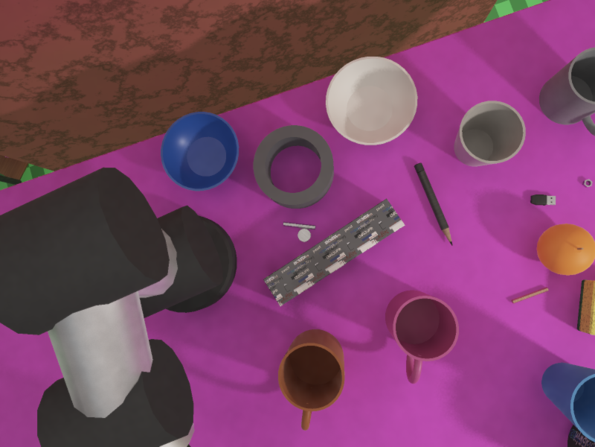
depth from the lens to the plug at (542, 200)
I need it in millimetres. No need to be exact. Around 611 mm.
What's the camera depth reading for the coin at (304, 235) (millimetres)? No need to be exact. Around 644 mm.
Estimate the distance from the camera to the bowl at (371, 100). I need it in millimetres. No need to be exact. Around 647 mm.
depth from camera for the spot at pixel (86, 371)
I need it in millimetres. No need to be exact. Around 394 mm.
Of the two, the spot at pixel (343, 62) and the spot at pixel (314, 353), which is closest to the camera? The spot at pixel (314, 353).
